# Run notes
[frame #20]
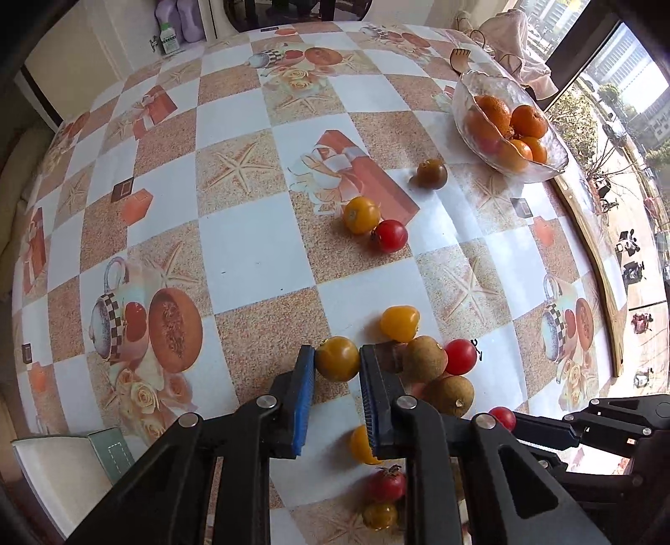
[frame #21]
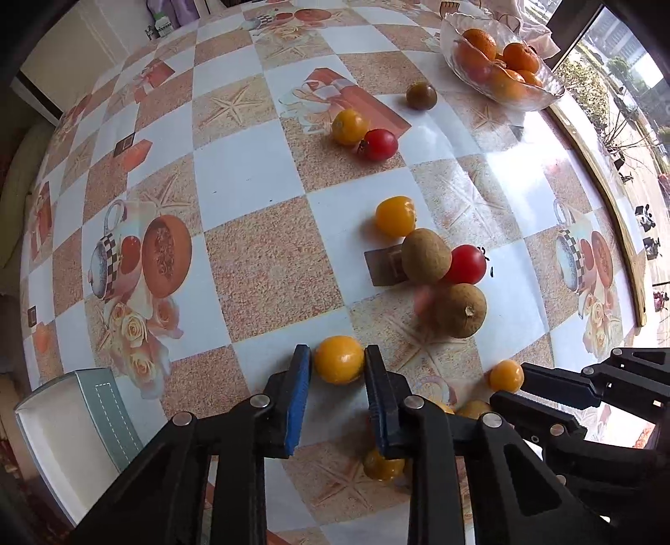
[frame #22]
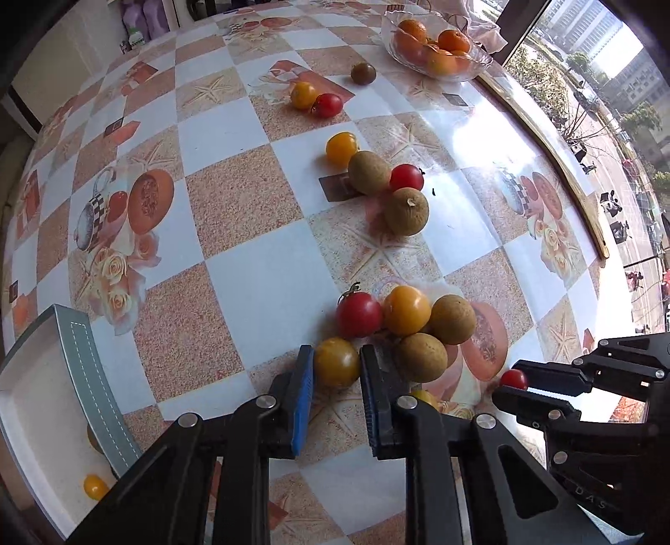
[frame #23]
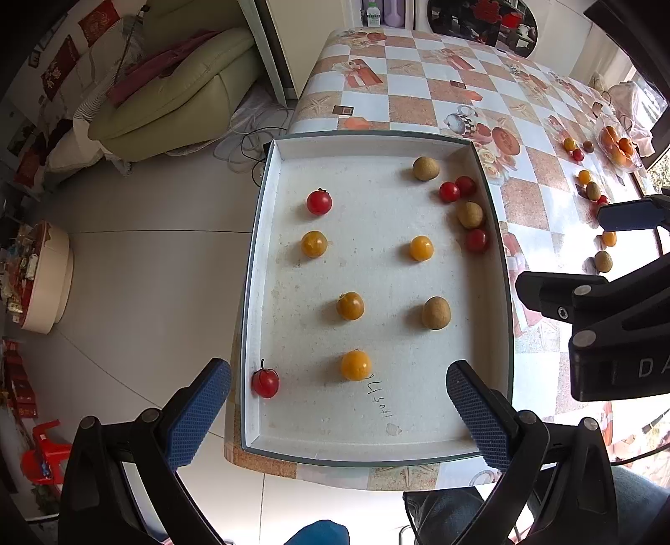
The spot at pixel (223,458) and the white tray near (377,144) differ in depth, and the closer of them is the white tray near (377,144).
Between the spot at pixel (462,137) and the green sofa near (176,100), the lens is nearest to the spot at pixel (462,137).
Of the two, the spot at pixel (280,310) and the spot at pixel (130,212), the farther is the spot at pixel (130,212).
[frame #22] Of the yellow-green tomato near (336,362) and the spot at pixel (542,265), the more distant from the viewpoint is the spot at pixel (542,265).
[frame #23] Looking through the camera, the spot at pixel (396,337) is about 0.204 metres away.
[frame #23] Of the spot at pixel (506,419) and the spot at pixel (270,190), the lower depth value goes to the spot at pixel (506,419).
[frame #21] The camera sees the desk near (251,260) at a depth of 0.133 metres.
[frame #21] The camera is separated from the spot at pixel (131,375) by 0.122 metres.
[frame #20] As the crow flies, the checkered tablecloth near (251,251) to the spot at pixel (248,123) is 0.115 metres.
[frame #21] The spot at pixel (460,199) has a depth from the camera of 0.140 metres.
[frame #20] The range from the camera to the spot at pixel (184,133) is 0.166 metres.
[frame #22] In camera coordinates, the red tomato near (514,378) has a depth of 0.125 metres.
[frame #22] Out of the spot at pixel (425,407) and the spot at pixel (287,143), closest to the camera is the spot at pixel (425,407).
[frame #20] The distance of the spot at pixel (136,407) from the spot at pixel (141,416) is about 0.006 metres.
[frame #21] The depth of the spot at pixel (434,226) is 0.137 metres.
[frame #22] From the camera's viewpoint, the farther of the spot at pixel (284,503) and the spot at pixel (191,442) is the spot at pixel (284,503).
